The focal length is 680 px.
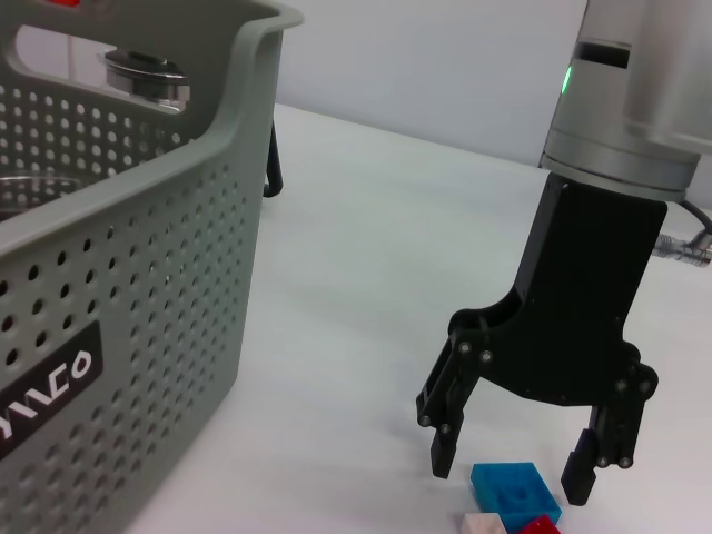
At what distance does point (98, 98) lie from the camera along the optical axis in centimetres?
36.2

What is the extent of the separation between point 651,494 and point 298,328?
0.212 metres

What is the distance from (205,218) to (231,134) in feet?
0.115

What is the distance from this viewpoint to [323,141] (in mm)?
762

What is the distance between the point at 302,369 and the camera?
385 millimetres

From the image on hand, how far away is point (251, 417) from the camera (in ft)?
1.130

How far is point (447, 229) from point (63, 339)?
1.431 ft

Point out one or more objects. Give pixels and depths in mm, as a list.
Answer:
- blue block (513,490): 315 mm

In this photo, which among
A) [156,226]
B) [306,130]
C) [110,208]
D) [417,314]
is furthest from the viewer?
[306,130]

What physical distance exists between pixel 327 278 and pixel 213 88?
0.613ft

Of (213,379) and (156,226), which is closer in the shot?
(156,226)

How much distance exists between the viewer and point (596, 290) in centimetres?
25.9

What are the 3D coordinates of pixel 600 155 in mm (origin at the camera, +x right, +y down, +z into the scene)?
(88, -41, 240)

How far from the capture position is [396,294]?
0.478m

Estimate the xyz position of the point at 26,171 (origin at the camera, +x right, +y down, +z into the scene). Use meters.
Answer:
(-0.183, -0.057, 0.389)

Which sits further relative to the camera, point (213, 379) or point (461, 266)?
point (461, 266)

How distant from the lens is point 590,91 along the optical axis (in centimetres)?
23.9

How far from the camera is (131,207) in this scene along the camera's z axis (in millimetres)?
204
